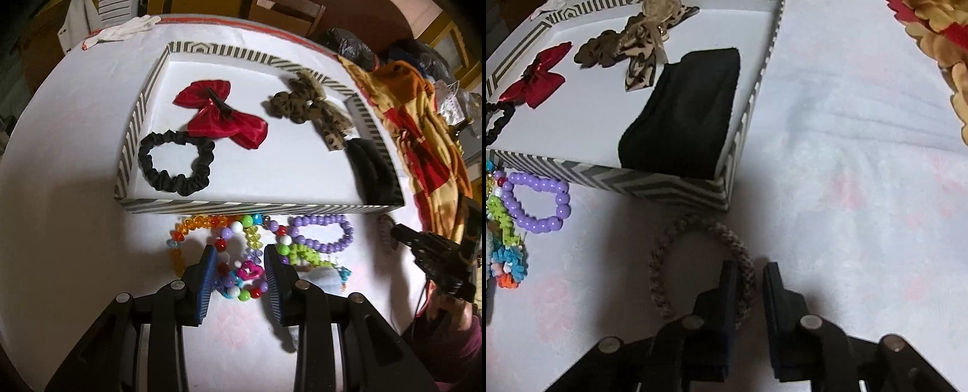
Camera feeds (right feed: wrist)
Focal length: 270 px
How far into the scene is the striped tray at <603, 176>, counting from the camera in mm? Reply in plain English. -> The striped tray at <603, 176> has a depth from the camera of 129 mm.
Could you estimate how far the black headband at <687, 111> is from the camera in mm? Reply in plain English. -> The black headband at <687, 111> has a depth from the camera of 125 mm.
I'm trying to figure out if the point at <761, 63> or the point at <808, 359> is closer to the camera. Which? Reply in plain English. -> Between the point at <761, 63> and the point at <808, 359>, the one closer to the camera is the point at <808, 359>.
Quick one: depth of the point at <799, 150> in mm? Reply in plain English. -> The point at <799, 150> lies at roughly 155 mm from the camera.
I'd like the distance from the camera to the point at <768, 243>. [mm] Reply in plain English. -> The point at <768, 243> sits 134 mm from the camera.
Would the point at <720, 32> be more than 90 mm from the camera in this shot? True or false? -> True.
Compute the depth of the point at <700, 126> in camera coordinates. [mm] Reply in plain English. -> The distance from the camera to the point at <700, 126> is 128 mm.
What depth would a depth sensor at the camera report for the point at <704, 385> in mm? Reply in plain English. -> The camera depth at the point at <704, 385> is 107 mm.
